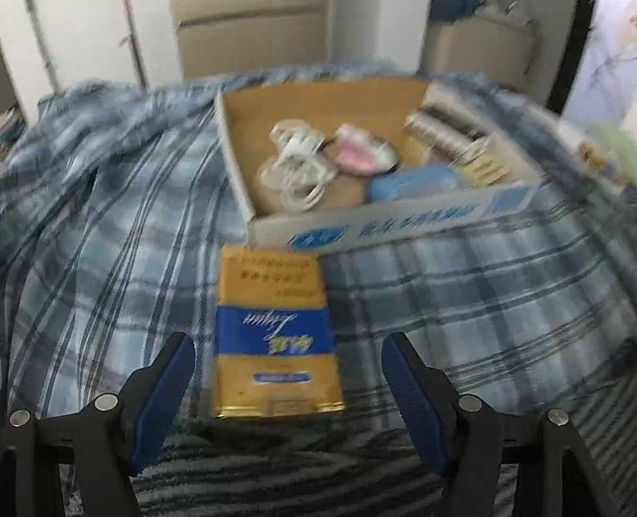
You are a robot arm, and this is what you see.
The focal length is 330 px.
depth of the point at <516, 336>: 17.6 centimeters
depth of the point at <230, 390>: 12.0 centimeters
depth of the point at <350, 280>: 19.6 centimeters
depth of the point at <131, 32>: 85.8 centimeters
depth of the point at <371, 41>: 115.3 centimeters
